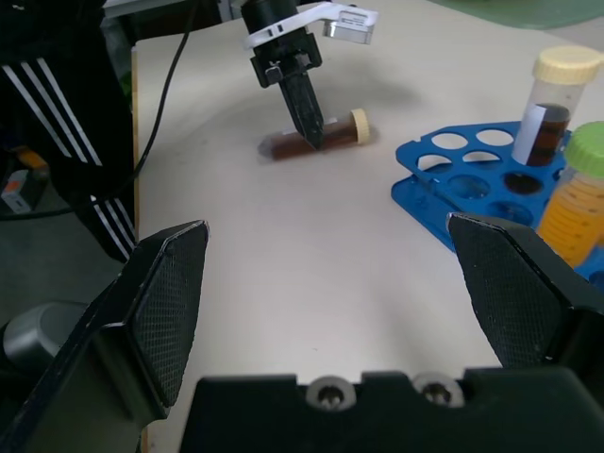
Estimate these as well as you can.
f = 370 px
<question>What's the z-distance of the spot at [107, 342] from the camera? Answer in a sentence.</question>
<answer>It's 0.060 meters away.</answer>
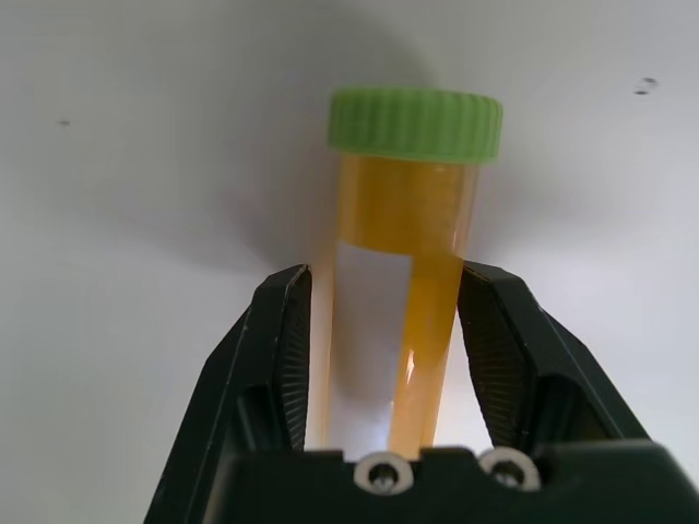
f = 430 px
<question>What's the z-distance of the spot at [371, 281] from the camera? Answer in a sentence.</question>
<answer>It's 0.084 meters away.</answer>
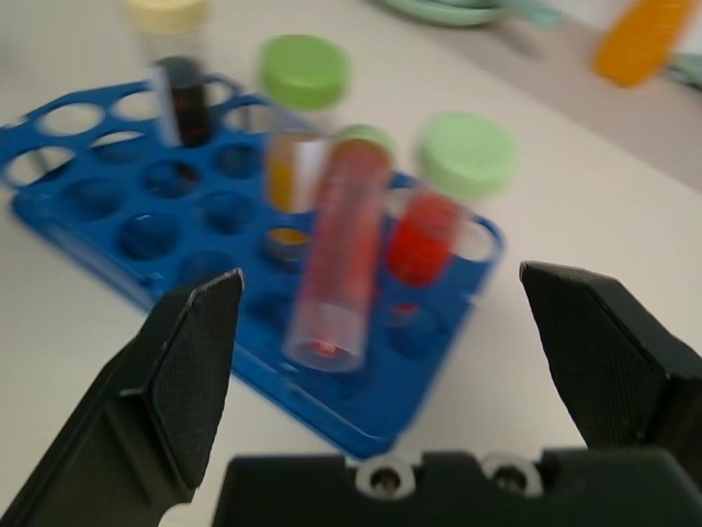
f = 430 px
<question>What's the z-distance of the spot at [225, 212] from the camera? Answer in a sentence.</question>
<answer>It's 0.212 meters away.</answer>
